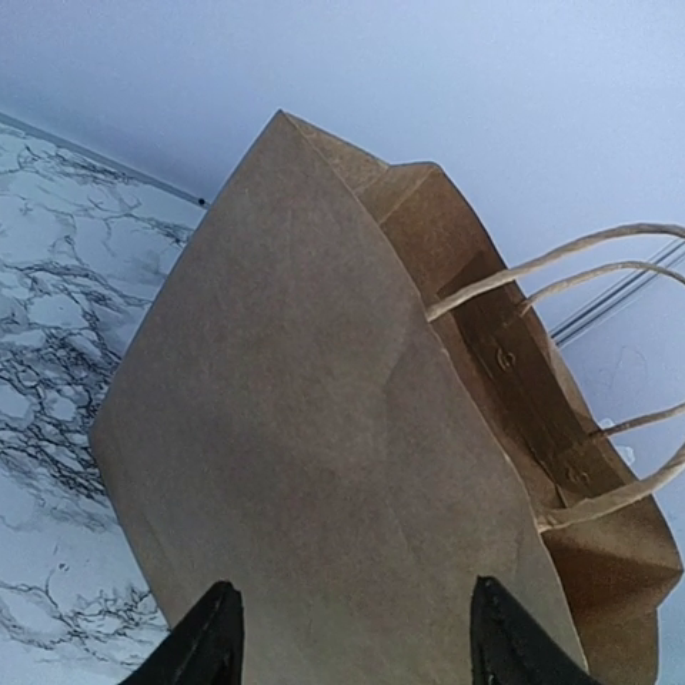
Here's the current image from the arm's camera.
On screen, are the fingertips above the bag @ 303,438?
No.
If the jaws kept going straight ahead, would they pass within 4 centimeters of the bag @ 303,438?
Yes.
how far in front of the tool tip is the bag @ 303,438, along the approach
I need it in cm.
About 8.4 centimeters along the axis.
